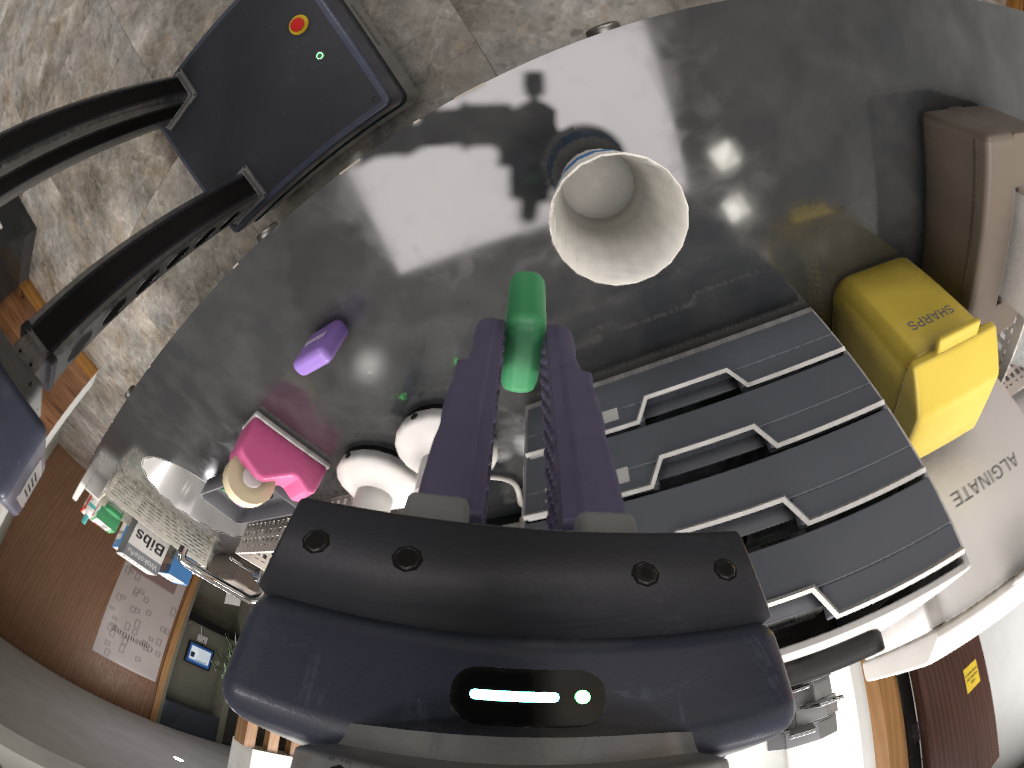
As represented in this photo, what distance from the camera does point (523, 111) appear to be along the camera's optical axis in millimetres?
199

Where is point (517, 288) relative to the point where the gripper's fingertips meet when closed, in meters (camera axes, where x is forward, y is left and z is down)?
(-0.005, 0.002, -0.021)

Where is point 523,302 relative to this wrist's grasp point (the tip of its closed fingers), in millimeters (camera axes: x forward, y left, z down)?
(-14, 0, -13)

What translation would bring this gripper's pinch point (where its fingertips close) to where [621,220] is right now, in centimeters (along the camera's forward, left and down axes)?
(6.4, -6.4, -8.4)

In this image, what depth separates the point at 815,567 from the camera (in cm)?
14.8

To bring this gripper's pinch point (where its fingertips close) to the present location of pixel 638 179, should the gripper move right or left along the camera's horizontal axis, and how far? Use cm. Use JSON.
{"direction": "right", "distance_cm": 7.2}

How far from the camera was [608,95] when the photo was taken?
0.19 meters

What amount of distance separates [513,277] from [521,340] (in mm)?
38

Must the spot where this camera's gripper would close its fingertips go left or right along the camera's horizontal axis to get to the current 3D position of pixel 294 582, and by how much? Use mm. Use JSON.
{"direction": "left", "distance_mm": 36}

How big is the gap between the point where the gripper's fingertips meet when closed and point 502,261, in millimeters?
121

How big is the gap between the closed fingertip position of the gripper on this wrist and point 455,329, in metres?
0.15

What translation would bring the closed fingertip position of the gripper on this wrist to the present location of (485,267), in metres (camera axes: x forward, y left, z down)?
(0.104, 0.023, -0.063)

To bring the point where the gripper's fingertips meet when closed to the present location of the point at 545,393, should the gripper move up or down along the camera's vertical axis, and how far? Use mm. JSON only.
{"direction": "down", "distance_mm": 22}

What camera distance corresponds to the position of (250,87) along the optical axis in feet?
1.91

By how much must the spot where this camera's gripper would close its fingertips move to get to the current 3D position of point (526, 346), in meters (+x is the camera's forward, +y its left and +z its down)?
(-0.015, -0.001, 0.004)

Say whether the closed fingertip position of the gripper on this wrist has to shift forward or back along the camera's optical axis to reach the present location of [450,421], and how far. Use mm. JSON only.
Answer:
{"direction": "back", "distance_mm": 66}

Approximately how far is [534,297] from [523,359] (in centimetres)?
2.5

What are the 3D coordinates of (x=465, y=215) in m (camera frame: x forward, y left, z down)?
(0.246, 0.030, -0.110)

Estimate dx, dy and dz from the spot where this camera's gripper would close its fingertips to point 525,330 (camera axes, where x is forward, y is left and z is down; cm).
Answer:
(-1.9, 0.0, -0.1)
